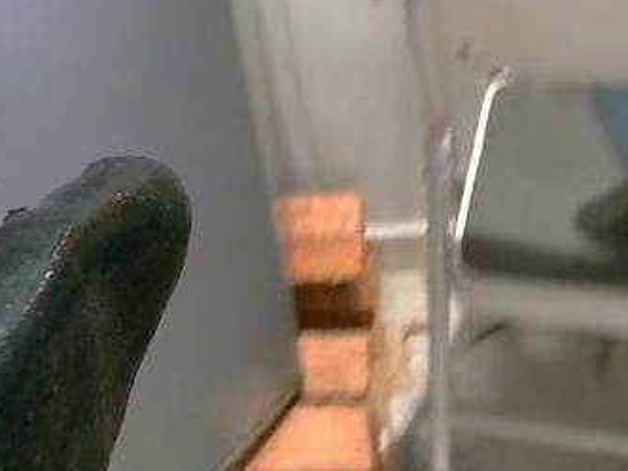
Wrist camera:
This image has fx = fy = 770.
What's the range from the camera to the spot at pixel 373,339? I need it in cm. 105.4 centimeters.
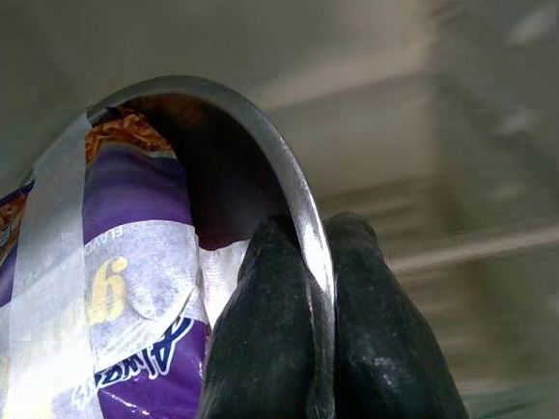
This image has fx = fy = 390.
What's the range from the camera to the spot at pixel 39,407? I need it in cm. 9.8 centimeters.
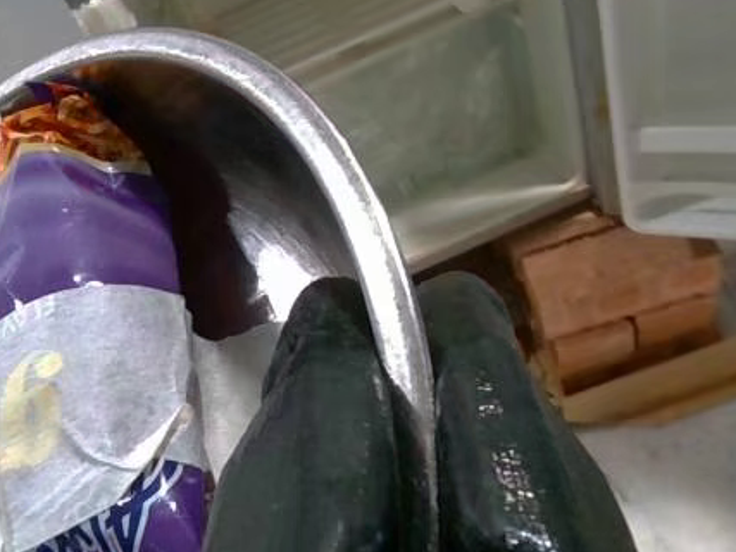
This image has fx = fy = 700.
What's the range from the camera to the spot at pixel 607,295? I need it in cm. 80.9 centimeters.
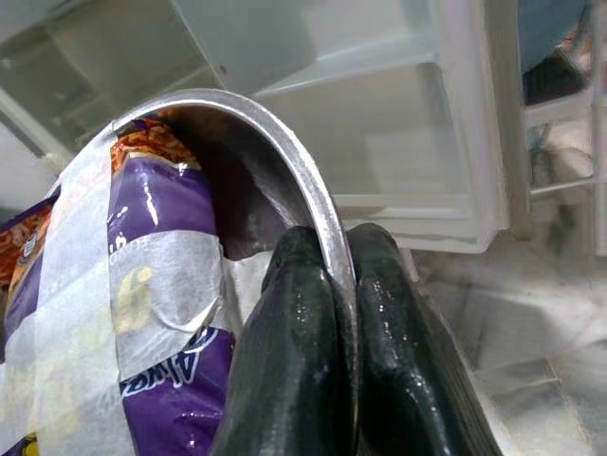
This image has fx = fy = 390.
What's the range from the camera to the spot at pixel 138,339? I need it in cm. 9.5 centimeters.
